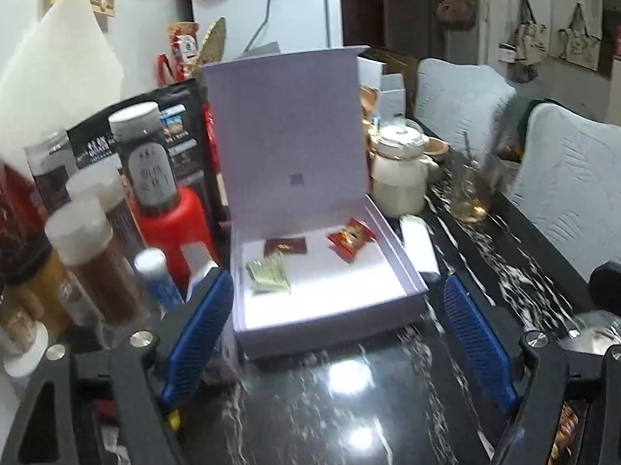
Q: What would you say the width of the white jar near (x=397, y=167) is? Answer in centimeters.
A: 8.6 centimeters
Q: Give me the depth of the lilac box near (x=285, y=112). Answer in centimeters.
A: 45.6 centimeters
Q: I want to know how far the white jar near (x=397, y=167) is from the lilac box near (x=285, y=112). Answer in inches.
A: 7.5 inches
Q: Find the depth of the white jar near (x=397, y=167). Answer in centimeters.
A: 50.2 centimeters
